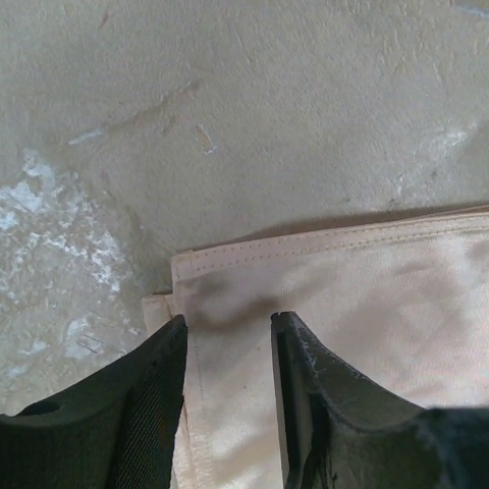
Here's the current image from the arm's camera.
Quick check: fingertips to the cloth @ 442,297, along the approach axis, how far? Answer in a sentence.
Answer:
In the gripper's forward direction, the gap from the tips to the cloth @ 442,297 measures 1 in.
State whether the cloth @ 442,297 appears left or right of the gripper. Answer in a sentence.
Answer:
To center on the cloth @ 442,297, the arm must translate right.
